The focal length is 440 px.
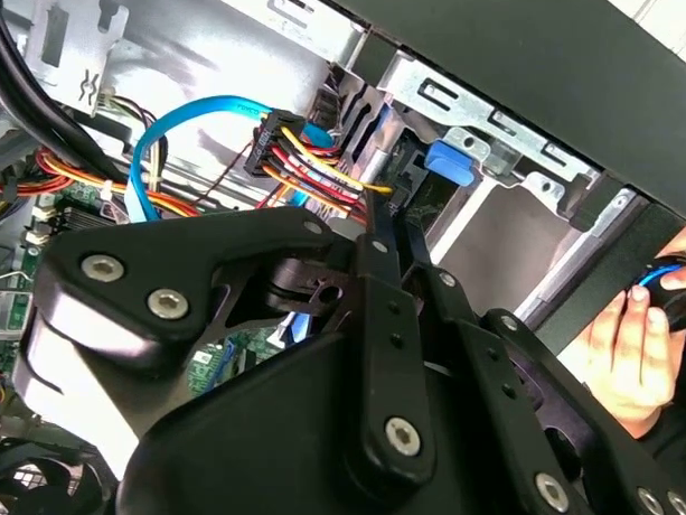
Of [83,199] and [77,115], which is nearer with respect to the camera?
[77,115]

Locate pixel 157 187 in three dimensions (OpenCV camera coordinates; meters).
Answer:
(-0.102, -0.038, 0.242)

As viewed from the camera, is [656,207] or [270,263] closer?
[270,263]

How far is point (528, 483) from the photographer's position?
64 millimetres

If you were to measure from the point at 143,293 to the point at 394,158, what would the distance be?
0.111 metres

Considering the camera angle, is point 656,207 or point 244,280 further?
point 656,207

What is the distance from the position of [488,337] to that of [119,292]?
7.4 cm

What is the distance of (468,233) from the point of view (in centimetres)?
27.2

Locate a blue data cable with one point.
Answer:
[176, 115]

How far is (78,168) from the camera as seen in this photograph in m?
0.199

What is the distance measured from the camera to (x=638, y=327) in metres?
0.357

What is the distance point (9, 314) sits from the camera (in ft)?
1.026

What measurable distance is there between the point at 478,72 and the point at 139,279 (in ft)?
0.336

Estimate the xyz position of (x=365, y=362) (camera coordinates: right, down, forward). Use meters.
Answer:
(0.004, 0.018, 0.075)

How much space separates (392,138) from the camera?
16.0 cm

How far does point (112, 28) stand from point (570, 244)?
0.223 meters

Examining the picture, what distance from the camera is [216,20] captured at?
257 millimetres

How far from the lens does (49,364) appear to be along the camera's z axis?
73mm
